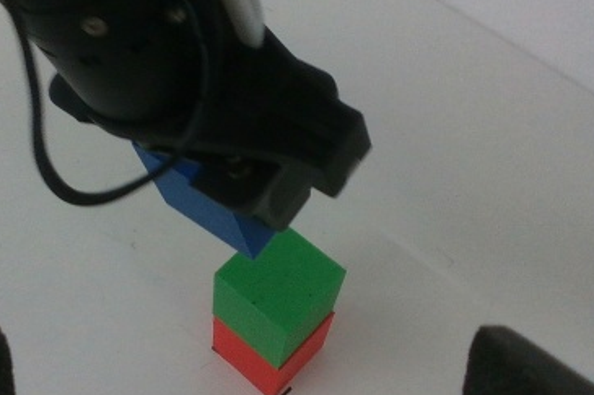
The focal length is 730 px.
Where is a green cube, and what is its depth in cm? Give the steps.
Pixel: (275, 291)
Edges: (237, 333), (313, 246)
Apparent size = √((313 - 237)² + (333 - 246)²) = 116 px
Real size ≈ 6.5 cm
Depth = focal length · real size / apparent size = 730 · 6.5 / 116 = 40.9 cm
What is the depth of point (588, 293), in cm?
49.7
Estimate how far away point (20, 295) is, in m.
0.484
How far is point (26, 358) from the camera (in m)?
0.460
